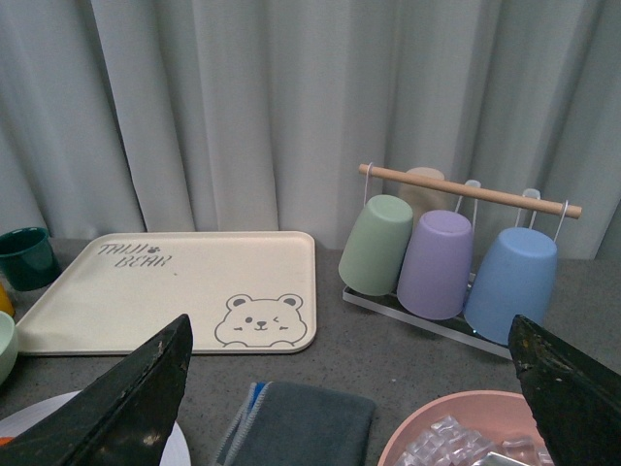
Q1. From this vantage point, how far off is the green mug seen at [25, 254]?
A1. It's 54.0 cm away.

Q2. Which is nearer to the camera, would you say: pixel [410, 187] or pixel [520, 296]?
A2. That would be pixel [520, 296].

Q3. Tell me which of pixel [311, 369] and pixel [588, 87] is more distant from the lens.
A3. Pixel [588, 87] is deeper.

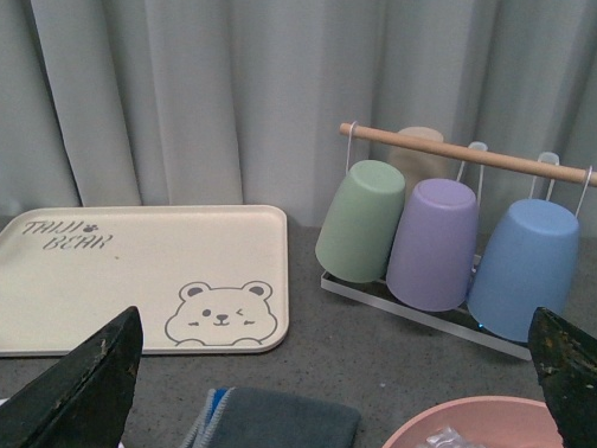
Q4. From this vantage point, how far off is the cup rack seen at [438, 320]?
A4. It's 48.5 cm away.

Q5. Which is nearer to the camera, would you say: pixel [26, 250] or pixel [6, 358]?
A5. That would be pixel [6, 358].

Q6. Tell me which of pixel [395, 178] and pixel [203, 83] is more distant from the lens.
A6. Pixel [203, 83] is deeper.

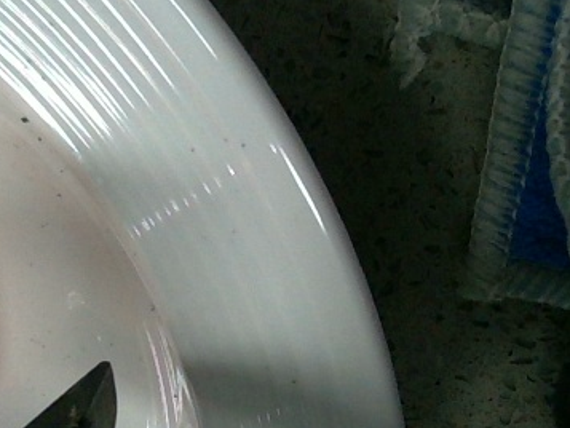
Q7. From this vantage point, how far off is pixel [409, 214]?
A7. It's 10.1 cm away.

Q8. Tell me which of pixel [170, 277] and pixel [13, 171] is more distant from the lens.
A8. Pixel [13, 171] is deeper.

